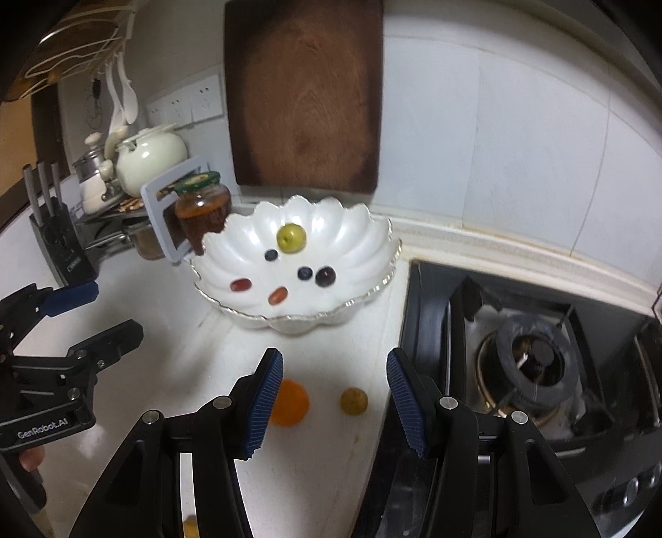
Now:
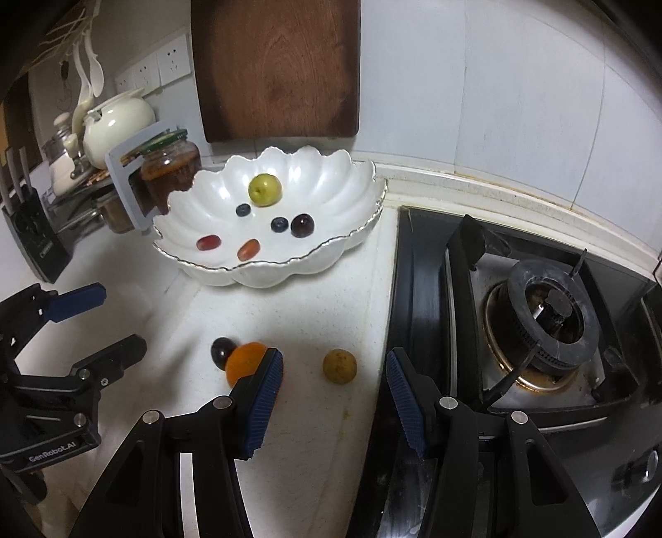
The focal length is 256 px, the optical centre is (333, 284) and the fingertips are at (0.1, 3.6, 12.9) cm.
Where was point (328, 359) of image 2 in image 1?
[345, 395]
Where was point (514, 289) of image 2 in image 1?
[502, 341]
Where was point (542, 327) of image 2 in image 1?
[524, 373]
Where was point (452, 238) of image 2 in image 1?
[454, 294]
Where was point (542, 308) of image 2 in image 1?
[526, 357]
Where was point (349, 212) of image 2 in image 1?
[366, 265]
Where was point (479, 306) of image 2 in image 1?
[473, 352]
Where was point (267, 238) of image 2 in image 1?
[294, 285]
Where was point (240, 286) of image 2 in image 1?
[270, 329]
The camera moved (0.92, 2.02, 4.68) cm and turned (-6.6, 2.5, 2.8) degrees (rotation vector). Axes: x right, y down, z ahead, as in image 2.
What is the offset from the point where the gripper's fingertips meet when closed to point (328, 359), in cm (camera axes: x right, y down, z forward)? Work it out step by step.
In image 1: (345, 395)
Lens distortion: too large to triangulate
Estimated depth: about 18.4 cm
Right of the camera = (x - centre x) * depth / focal length = (328 - 333) * 18.4 / 256 = -0.4 cm
Down from the camera = (y - centre y) * depth / focal length = (359 - 284) * 18.4 / 256 = 5.4 cm
Offset = (right, down, depth) - fingertips = (-0.4, 5.4, 18.4) - (0.1, 3.6, 12.9) = (-0.5, 1.8, 5.5) cm
If I closed now, would that point be between the fingertips? no
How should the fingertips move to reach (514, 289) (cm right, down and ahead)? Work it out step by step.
In image 1: (502, 341)
Lens distortion: significant, but it mostly cancels in the depth
Without the rotation = (502, 341) rotated by (6.6, -2.5, -2.8) degrees = (486, 302)
Shift in x = 486 - 514 = -28 px
Pixels from centre = 486 - 333 = 153 px
Depth = (focal length * move right - pixels from centre * move ahead) / shift = (256 * 0.92 - 153 * 4.68) / (-28) = (235.52 - 716.04) / (-28) = -480.52 / (-28) = 17.2 cm
Right of the camera: about 14.9 cm
Down from the camera: about 0.4 cm
Offset = (right, down, depth) - fingertips = (14.9, 0.4, 17.2) - (0.1, 3.6, 12.9) = (14.8, -3.2, 4.3) cm
If I closed now, would that point be between the fingertips? no
